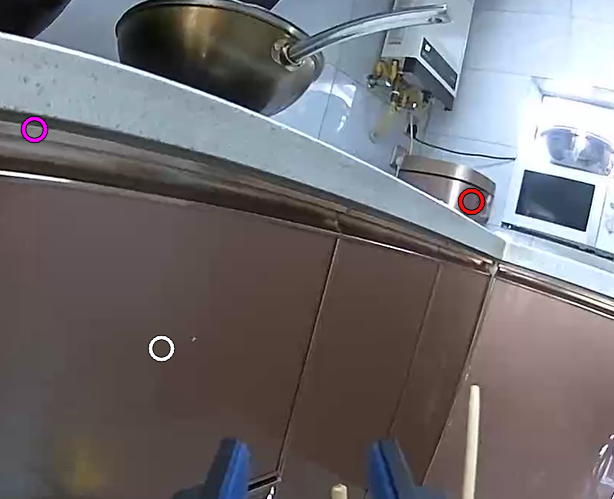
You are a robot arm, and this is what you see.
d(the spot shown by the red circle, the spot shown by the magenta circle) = 1273 mm
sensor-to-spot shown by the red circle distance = 1320 mm
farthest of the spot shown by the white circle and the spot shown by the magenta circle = The spot shown by the white circle
